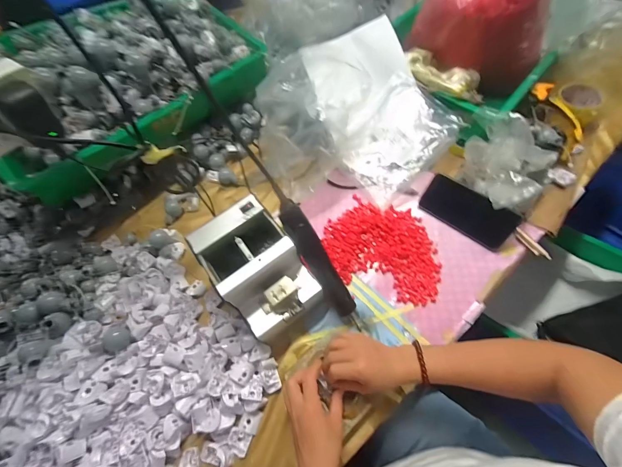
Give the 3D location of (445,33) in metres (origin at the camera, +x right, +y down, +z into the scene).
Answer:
(0.315, -0.467, 0.655)

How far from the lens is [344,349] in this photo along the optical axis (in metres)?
0.388

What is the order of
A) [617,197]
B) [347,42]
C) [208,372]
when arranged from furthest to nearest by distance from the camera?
[617,197] > [347,42] > [208,372]

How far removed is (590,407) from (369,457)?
36.1 centimetres

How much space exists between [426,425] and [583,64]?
3.378 ft

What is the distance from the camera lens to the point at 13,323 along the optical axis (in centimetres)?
46.2

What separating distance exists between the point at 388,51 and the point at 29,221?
0.895 metres

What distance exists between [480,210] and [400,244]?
156 millimetres

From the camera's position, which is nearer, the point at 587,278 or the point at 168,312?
the point at 168,312

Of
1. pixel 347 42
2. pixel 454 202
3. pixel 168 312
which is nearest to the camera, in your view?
pixel 168 312

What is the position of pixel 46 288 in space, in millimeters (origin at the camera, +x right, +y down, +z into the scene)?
(-464, 97, 492)

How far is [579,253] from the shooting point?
837mm

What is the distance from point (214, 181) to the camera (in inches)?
26.42

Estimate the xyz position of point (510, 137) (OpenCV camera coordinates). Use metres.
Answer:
(0.379, -0.182, 0.534)

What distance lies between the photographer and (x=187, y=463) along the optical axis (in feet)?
1.382

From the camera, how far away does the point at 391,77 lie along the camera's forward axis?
0.632 meters

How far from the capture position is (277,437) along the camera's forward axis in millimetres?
430

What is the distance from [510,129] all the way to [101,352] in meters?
0.807

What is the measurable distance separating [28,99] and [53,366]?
38.8 cm

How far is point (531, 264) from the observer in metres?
0.821

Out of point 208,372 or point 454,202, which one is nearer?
point 208,372

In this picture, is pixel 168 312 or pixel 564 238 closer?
pixel 168 312

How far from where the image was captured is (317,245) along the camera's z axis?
447 millimetres
